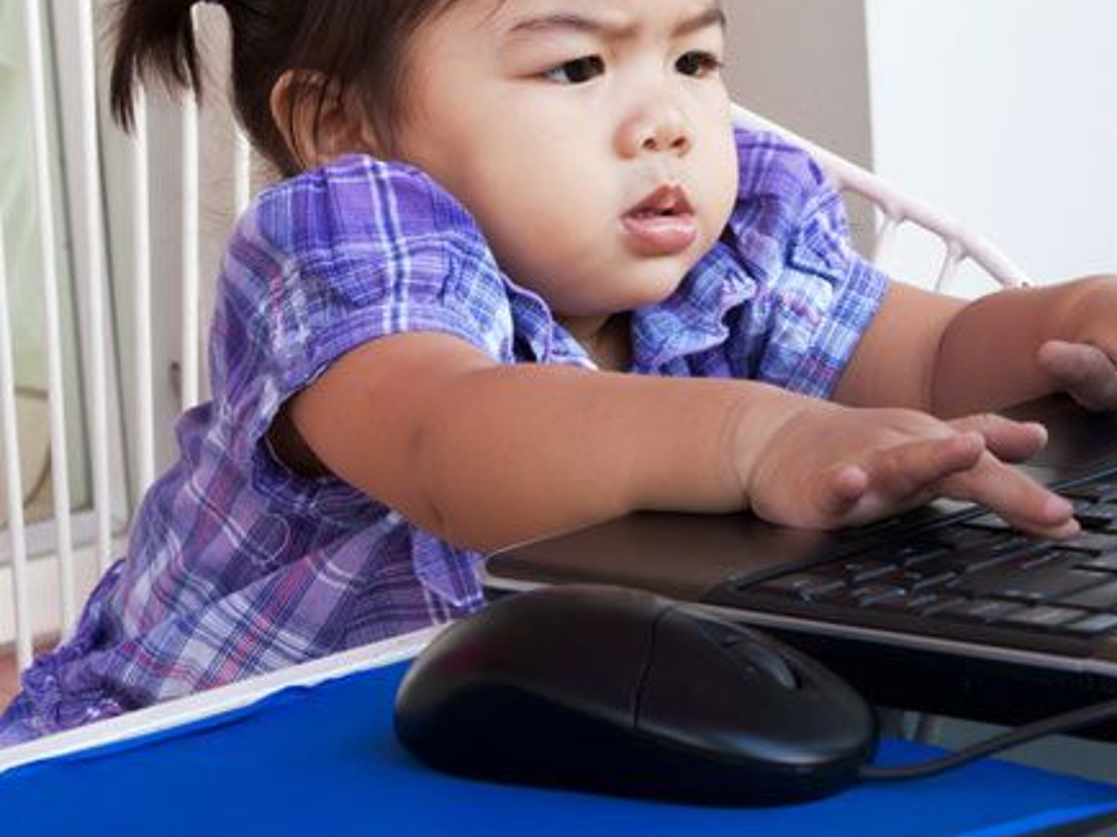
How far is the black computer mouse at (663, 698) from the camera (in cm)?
134.7
